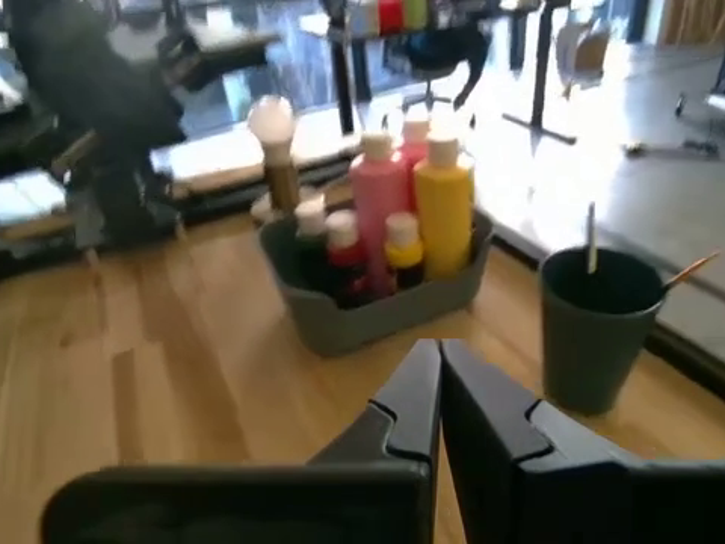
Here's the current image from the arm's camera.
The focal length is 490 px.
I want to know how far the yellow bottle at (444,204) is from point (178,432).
28.0 cm

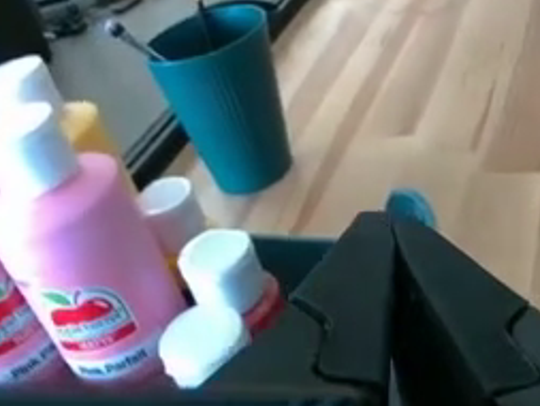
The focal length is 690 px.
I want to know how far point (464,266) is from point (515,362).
2.3 cm

